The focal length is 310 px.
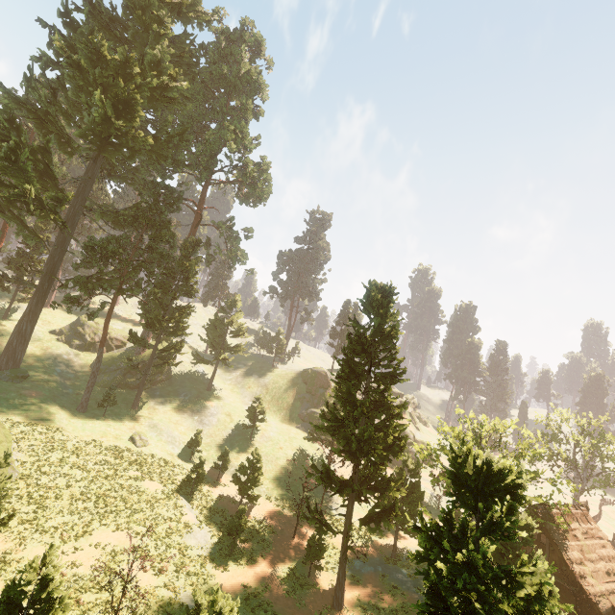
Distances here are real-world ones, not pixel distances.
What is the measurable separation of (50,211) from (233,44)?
39.9m

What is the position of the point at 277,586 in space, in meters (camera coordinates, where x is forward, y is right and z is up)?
(23.03, -2.27, -20.91)

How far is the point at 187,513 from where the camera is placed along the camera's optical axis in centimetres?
2664

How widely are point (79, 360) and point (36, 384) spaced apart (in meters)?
9.75

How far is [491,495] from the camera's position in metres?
12.1

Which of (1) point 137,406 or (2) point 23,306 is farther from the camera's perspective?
(2) point 23,306

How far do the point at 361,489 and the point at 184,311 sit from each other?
3167cm

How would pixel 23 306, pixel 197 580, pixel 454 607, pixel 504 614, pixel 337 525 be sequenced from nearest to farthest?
pixel 504 614 → pixel 454 607 → pixel 197 580 → pixel 337 525 → pixel 23 306

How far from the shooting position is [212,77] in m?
47.1

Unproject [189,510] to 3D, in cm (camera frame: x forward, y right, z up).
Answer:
(2722, -1042, -1799)

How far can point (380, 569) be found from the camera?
85.8ft

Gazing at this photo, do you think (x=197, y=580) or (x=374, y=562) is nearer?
(x=197, y=580)

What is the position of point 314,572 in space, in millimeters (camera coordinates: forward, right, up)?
(25375, 595, -21846)

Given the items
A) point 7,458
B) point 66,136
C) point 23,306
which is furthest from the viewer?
point 23,306

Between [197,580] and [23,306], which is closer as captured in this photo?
[197,580]

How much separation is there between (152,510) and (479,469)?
2576 centimetres

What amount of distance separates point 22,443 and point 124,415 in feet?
41.1

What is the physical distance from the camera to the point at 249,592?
72.0 feet

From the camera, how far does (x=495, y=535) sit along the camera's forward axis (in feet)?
35.4

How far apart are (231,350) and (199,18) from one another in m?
49.4

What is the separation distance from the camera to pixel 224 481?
34.5 meters

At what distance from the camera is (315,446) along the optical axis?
46375 millimetres

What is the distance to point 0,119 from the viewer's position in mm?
29109
